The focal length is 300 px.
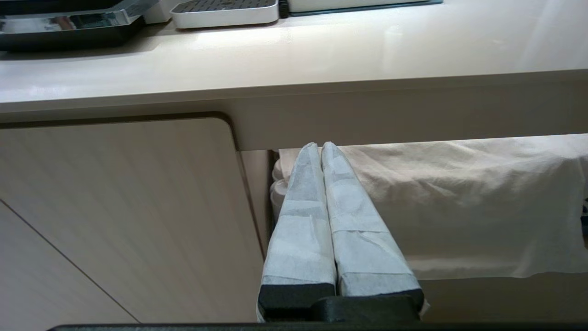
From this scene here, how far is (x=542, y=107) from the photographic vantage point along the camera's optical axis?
1.263 feet

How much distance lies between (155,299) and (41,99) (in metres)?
0.571

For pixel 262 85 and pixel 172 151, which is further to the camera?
pixel 172 151

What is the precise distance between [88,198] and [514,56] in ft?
2.141

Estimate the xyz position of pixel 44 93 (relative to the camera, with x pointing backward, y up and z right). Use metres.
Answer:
(-0.378, 0.096, -0.319)

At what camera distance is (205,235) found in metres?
0.553

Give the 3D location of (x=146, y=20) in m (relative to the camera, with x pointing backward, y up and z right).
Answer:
(-0.553, 0.276, -0.276)

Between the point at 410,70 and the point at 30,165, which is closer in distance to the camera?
the point at 410,70

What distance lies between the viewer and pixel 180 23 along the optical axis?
0.516 m

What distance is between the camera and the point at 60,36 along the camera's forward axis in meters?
0.466

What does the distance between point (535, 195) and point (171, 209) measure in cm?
74.5

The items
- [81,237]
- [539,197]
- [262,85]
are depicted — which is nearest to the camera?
[262,85]

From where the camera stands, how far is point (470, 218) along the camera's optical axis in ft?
2.220

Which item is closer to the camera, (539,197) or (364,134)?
(364,134)

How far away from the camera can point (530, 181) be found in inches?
25.23

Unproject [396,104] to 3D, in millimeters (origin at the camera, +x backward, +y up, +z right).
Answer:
(-379, 81, 128)

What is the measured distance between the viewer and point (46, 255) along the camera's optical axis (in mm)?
606

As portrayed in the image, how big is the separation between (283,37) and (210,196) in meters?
0.281

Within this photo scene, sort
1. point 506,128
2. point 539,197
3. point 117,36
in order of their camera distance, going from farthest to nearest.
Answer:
1. point 539,197
2. point 117,36
3. point 506,128

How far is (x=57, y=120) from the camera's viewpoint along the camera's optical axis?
385mm

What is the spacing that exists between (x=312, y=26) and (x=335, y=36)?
0.203ft

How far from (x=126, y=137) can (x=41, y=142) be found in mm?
120

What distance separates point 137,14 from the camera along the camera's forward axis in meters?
0.468
